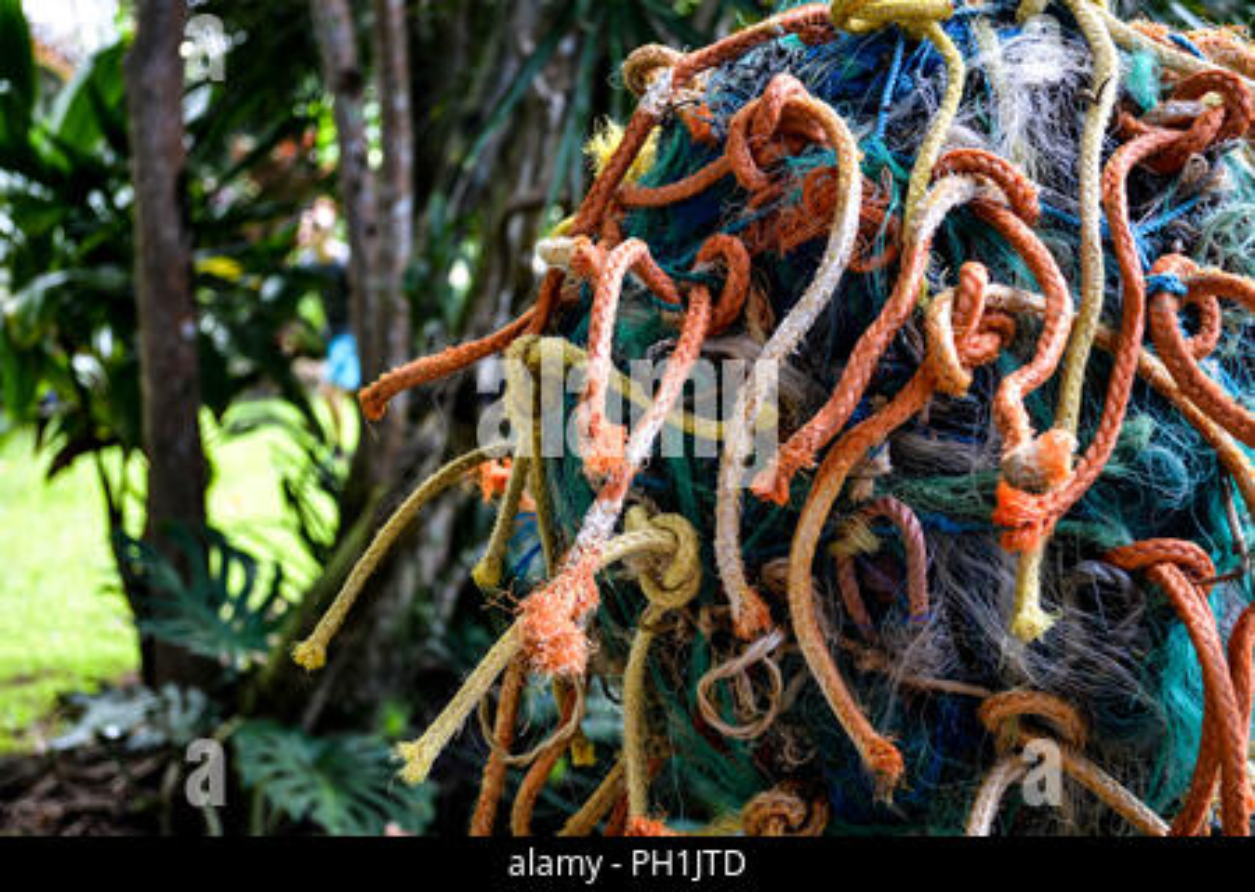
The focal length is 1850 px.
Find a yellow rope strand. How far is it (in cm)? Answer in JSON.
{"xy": [662, 600], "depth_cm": 111.1}
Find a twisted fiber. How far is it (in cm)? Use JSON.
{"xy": [771, 366], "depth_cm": 103.9}
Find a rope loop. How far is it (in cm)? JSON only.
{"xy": [670, 567], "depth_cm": 110.9}
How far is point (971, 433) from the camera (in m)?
1.10
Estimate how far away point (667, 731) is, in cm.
121.7
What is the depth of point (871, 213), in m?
1.09
